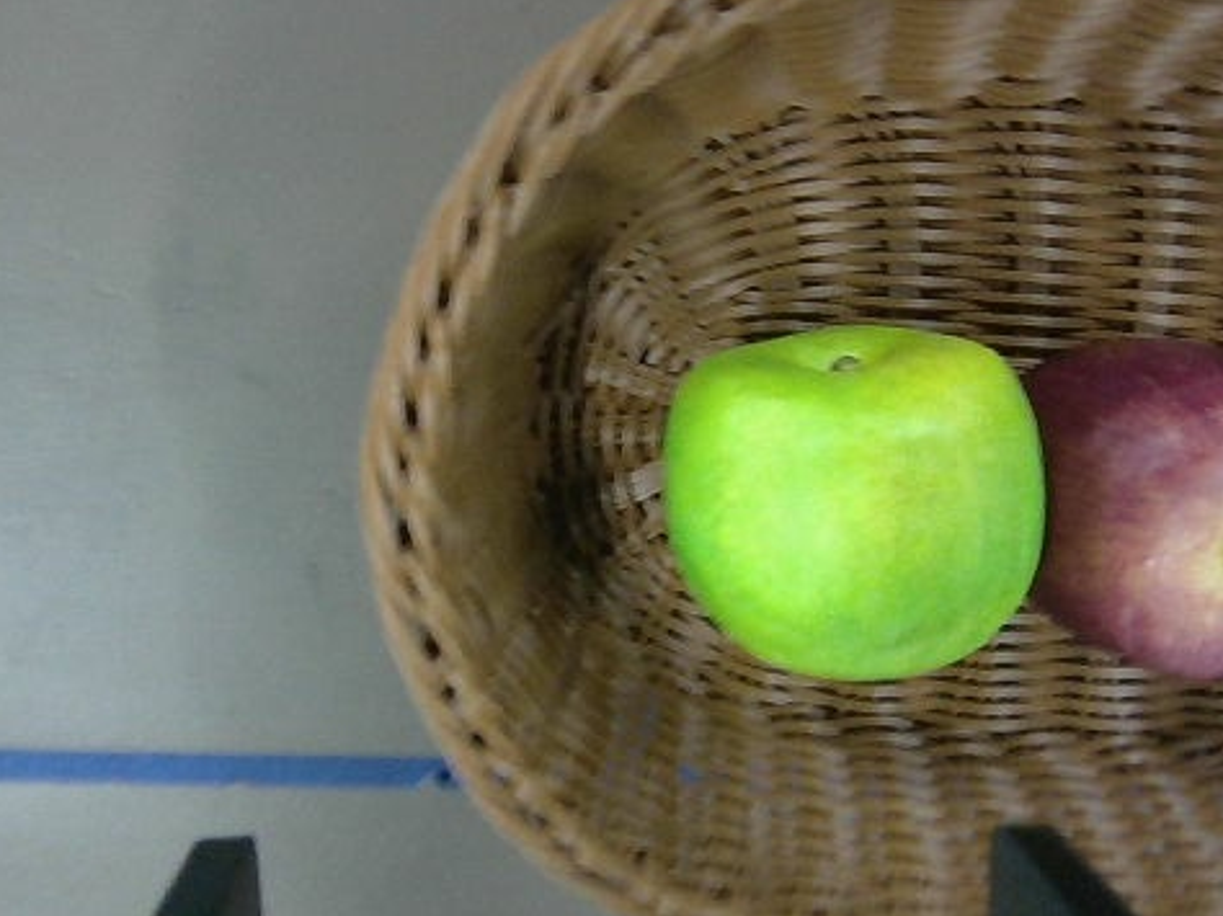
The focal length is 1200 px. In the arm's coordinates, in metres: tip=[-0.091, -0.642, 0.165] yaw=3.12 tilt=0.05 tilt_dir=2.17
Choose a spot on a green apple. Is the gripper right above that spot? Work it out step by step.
Green apple: pixel (852, 496)
Where the gripper would land: (562, 572)
Error right in the picture ≈ 0.054 m
Error up in the picture ≈ 0.032 m
Picture right, in the arm's axes = (cos(yaw), sin(yaw)) = (cos(3.12), sin(3.12)) = (-1.000, 0.022)
Picture up, in the arm's axes = (-sin(yaw), cos(yaw)) = (-0.022, -1.000)
Move = error right × picture right + error up × picture up = 0.054 × (-1.000, 0.022) + 0.032 × (-0.022, -1.000) = (-0.055, -0.031) m
Goal = tip + move = (-0.091, -0.642) + (-0.055, -0.031) = (-0.146, -0.673) m
Length of the move = √((-0.055)² + (-0.031)²) = 0.063 m
Lined up (within 0.02 m)? 0.063 ≥ 0.02, so no
